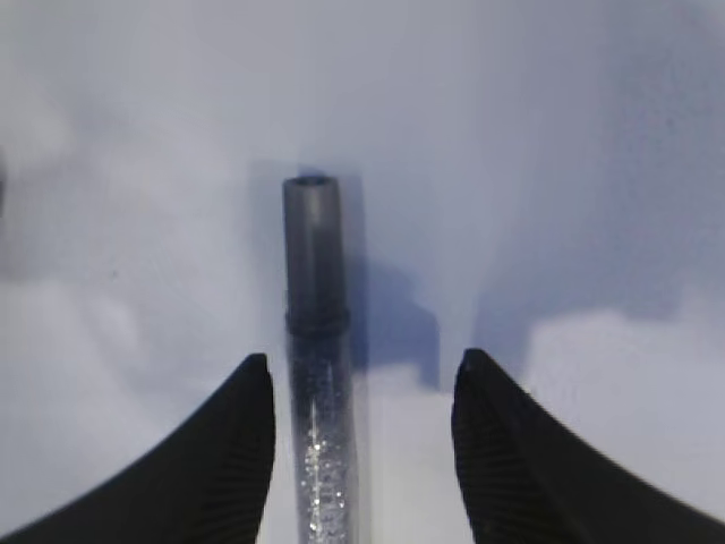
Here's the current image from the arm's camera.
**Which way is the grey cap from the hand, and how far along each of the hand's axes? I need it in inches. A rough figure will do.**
To get to the grey cap: 0 inches left, 1 inch up and 0 inches forward.

